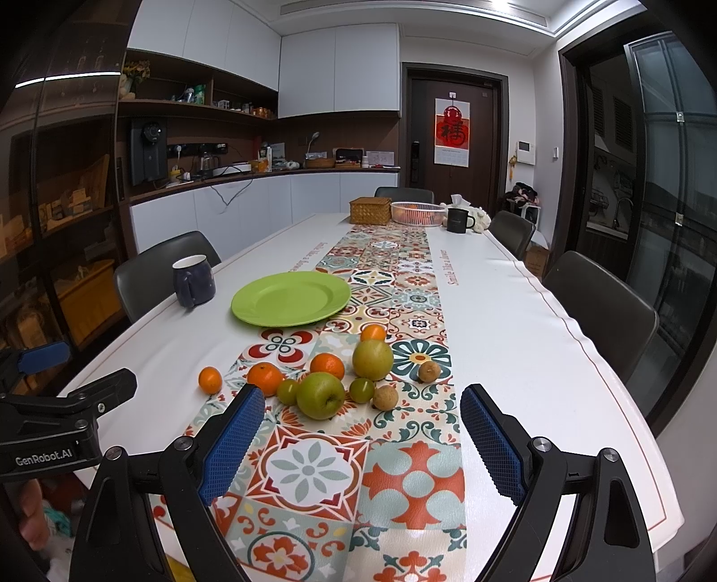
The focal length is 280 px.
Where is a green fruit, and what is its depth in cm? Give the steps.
Pixel: (322, 395)
Endpoints: (303, 380), (337, 411)
Apparent span = sqrt((337 - 303)^2 + (411 - 380)^2) = 46 px
True span: about 4.5 cm
Distance = focal length * true span / apparent span = 280 * 4.5 / 46 = 27.4 cm
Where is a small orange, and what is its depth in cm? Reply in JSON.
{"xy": [265, 374], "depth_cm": 28.6}
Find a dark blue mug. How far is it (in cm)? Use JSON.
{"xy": [195, 288], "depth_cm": 46.9}
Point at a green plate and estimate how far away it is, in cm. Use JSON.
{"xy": [300, 297], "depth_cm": 50.9}
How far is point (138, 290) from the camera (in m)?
0.473
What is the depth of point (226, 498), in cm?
17.8
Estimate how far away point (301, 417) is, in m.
0.272
